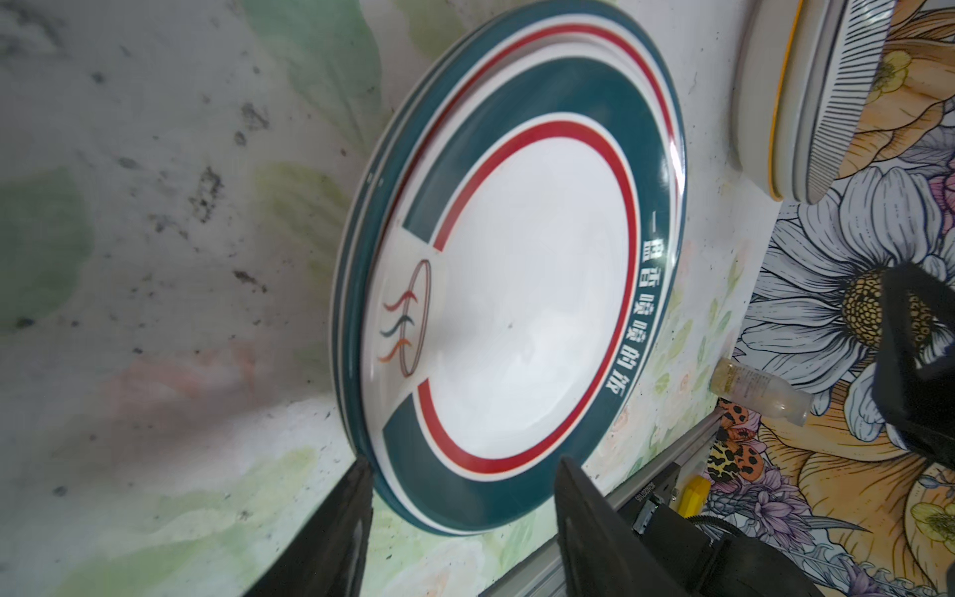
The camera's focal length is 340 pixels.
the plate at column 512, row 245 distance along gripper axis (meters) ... 0.06
